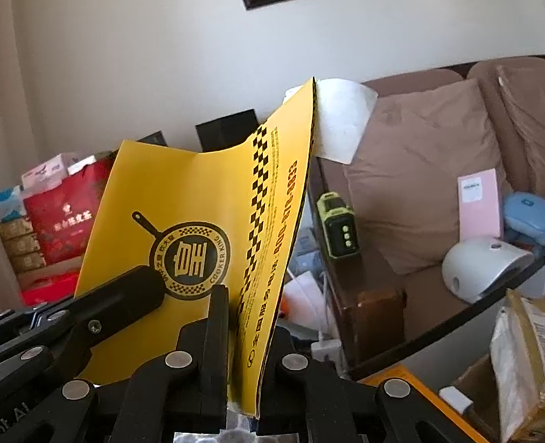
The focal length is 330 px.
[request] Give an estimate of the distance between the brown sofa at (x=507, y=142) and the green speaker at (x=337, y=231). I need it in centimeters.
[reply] Roughly 78.1 cm
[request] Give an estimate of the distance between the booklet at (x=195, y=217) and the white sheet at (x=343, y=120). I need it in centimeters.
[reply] Roughly 7.9 cm
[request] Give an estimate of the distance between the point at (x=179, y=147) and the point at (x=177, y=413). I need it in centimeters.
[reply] Roughly 111.8 cm
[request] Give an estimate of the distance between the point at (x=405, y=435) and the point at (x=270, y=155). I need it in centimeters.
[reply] Roughly 11.0 cm
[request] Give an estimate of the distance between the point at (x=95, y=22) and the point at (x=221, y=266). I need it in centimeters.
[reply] Roughly 127.9 cm
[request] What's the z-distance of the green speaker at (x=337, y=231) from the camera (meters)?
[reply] Roughly 0.579 m
